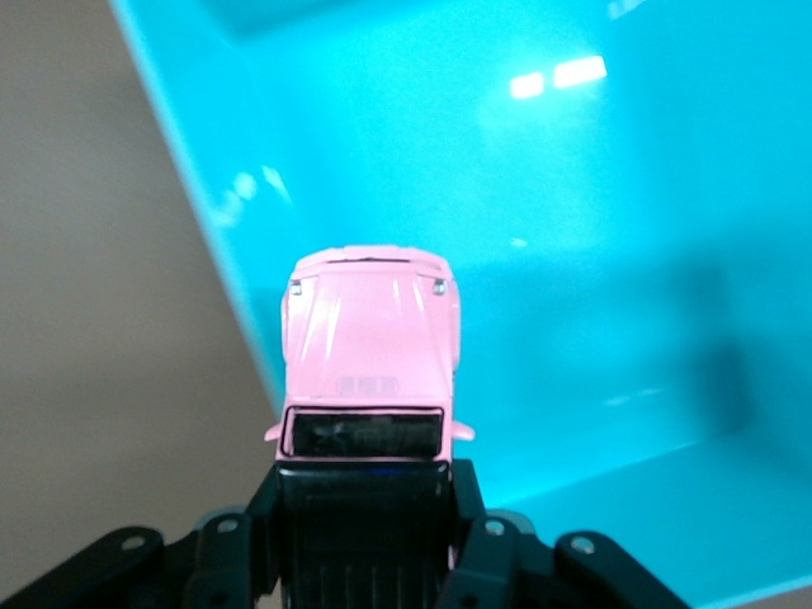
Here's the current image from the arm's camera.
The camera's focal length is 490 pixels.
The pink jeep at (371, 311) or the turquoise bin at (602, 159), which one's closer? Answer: the pink jeep
